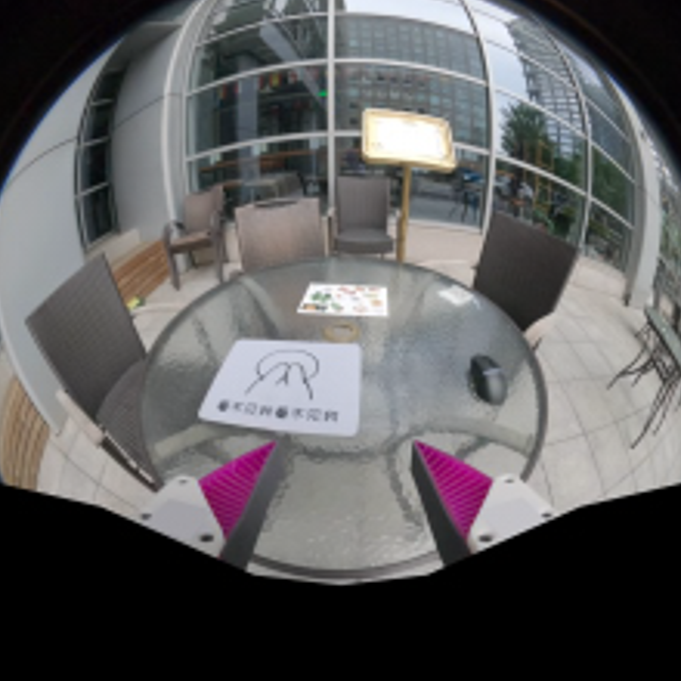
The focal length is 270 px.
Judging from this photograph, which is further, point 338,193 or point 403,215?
point 338,193

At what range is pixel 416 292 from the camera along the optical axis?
28.84 inches

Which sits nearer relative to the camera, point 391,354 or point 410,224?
point 391,354

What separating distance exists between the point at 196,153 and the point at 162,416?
3.481m

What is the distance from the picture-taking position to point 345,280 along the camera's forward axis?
0.793 meters

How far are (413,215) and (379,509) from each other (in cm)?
320.1

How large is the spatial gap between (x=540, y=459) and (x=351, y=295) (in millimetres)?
1284

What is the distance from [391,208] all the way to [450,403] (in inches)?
115.81

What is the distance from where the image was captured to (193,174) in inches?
99.29

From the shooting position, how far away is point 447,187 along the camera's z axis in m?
2.655

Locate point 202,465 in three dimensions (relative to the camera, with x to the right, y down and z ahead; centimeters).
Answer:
(-20.7, 18.9, 33.7)

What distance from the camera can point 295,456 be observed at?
36.0cm

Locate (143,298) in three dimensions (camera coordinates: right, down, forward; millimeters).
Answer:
(-2203, -466, 2413)

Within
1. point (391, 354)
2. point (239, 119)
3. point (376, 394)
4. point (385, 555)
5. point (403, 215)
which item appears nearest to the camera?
point (385, 555)

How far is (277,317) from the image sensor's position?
25.30 inches

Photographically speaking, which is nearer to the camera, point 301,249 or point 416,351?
point 416,351

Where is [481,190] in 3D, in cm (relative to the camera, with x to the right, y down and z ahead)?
(165.3, -176.2, 249.5)

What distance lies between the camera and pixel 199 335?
592mm

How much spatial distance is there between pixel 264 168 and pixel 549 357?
3408 mm

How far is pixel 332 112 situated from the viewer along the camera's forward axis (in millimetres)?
2023

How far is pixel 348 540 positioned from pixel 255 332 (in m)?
0.470

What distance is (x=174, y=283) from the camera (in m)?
2.489

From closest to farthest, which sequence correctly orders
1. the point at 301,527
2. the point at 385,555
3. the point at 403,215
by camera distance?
1. the point at 385,555
2. the point at 301,527
3. the point at 403,215
